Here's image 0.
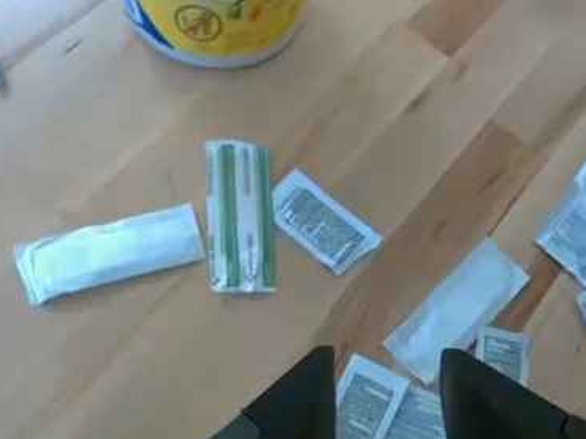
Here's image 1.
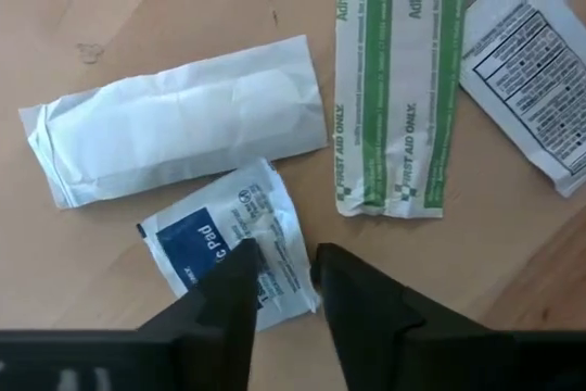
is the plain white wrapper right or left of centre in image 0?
Right.
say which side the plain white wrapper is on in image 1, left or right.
Left.
